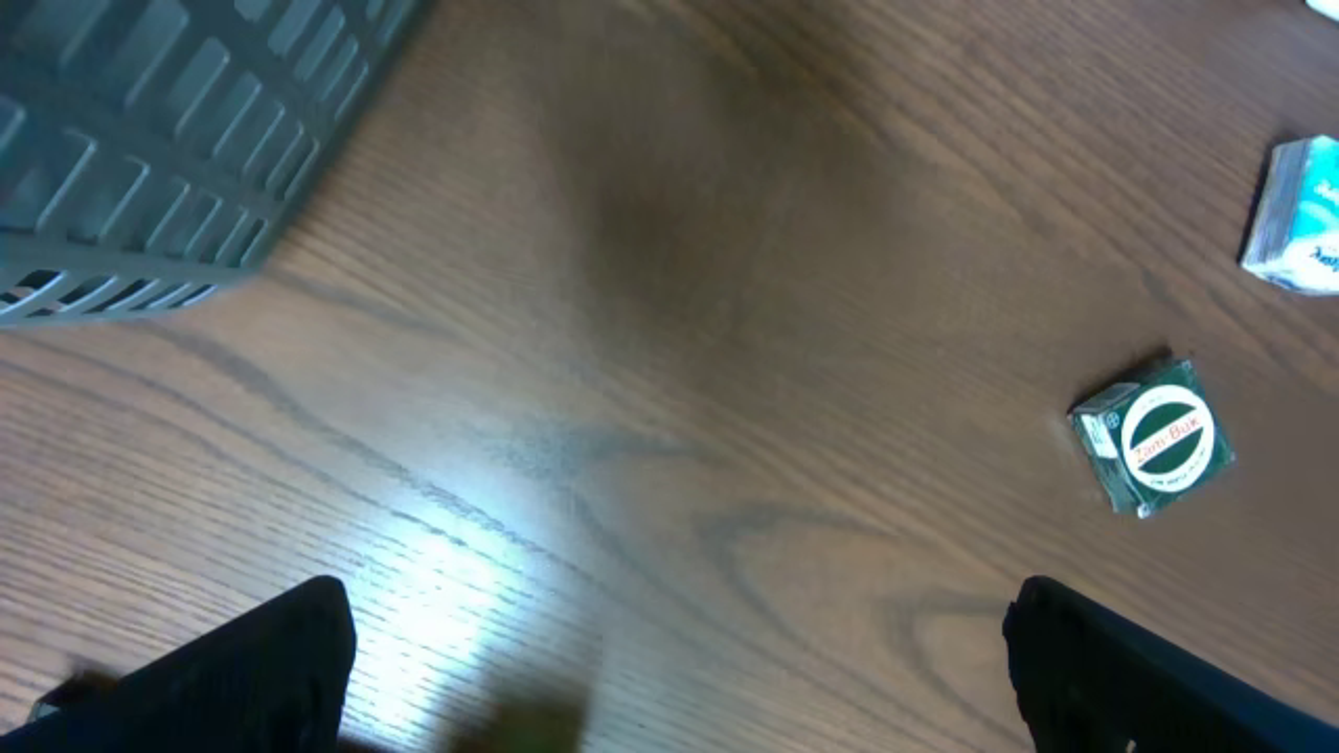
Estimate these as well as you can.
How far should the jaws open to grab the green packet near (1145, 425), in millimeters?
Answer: 68
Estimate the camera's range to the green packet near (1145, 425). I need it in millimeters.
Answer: 350
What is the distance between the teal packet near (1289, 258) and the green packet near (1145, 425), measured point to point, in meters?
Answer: 0.121
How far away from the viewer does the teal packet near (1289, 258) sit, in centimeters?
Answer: 35.7
